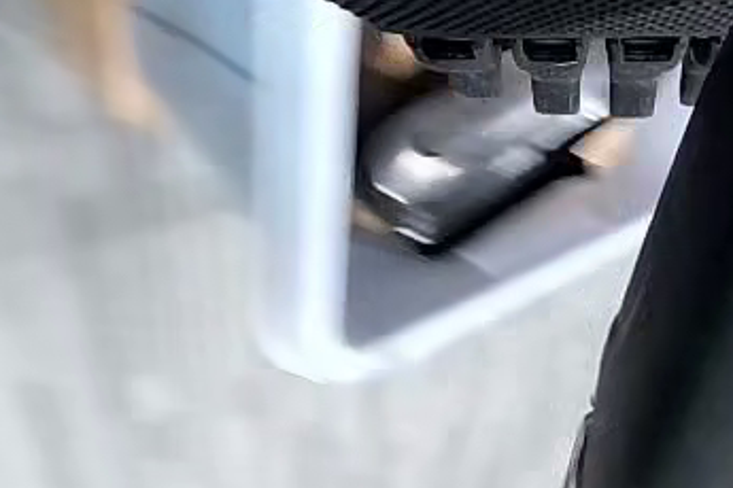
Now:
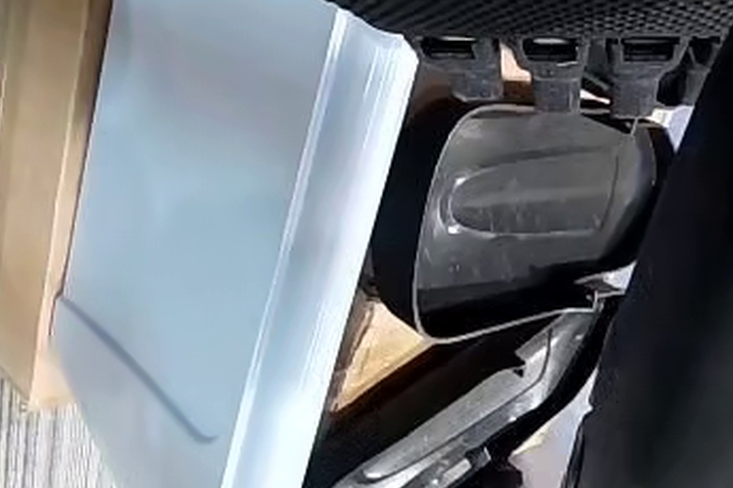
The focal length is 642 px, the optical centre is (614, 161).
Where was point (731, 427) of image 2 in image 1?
on the gripper
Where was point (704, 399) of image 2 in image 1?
on the gripper
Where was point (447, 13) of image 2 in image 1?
on the gripper
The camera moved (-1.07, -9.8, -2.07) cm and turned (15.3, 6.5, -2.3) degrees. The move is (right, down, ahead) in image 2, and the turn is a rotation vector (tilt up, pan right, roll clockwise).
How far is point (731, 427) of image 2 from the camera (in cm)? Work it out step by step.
Same point in image 1: it moves with the camera, so can't triangulate
Depth ≈ 6.8 cm
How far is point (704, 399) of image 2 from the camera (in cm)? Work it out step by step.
Same point in image 1: it moves with the camera, so can't triangulate
Depth ≈ 6.7 cm
